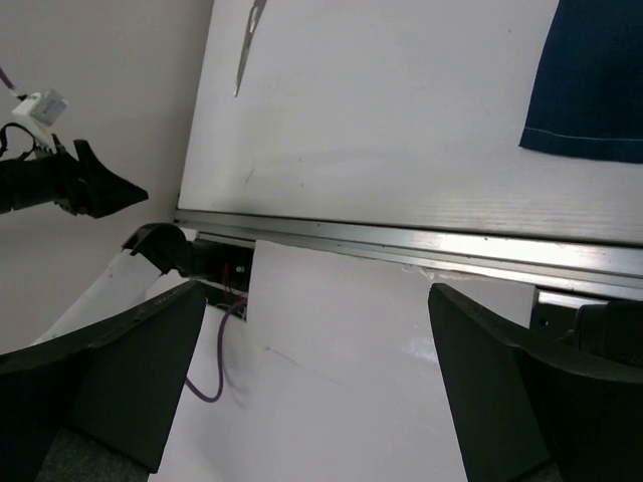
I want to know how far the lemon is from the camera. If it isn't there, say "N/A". N/A
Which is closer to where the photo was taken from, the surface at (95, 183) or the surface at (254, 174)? The surface at (95, 183)
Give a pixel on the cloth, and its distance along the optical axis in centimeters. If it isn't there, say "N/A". (593, 90), 30.4 centimeters
